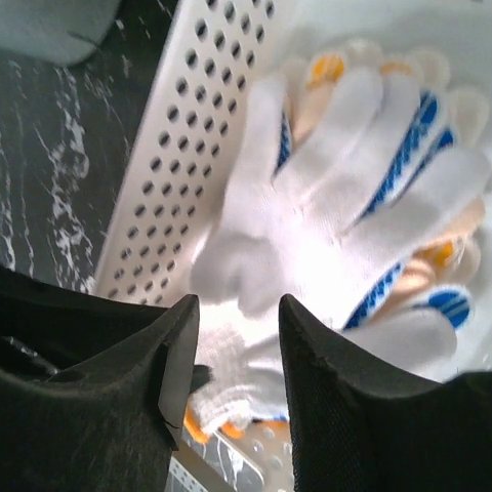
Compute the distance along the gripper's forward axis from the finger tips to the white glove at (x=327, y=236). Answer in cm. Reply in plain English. Projected onto the approach axis, the distance from the fingertips to the white glove at (x=327, y=236) comes to 5.2 centimetres.
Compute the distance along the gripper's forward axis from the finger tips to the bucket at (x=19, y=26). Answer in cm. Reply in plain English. Projected onto the approach axis, the distance from the fingertips to the bucket at (x=19, y=26) comes to 22.8 centimetres.
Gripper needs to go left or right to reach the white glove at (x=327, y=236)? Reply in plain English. To grasp the white glove at (x=327, y=236), the jaws have to slide right.
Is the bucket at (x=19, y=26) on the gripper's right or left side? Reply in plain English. Aligning the TCP with the bucket at (x=19, y=26) requires a shift to the left.
